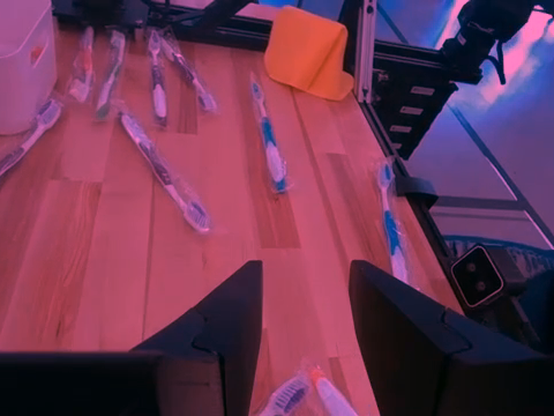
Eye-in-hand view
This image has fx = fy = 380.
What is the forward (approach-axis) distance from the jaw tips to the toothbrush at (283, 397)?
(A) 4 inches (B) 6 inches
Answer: A
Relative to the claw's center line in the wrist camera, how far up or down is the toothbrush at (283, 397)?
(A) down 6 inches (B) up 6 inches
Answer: A
